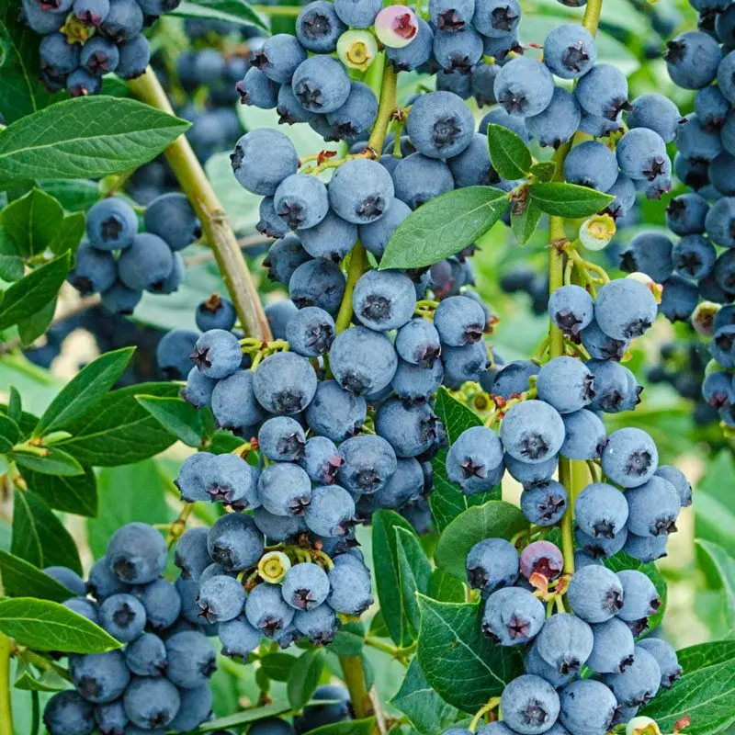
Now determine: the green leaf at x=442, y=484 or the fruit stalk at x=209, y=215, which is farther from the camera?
fruit stalk
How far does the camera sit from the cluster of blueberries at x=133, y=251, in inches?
21.6
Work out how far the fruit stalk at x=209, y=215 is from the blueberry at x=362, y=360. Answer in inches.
5.3
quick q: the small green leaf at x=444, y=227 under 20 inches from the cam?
yes
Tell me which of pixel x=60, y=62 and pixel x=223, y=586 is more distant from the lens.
pixel x=60, y=62
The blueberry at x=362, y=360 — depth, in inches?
16.0
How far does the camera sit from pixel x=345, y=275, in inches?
17.1
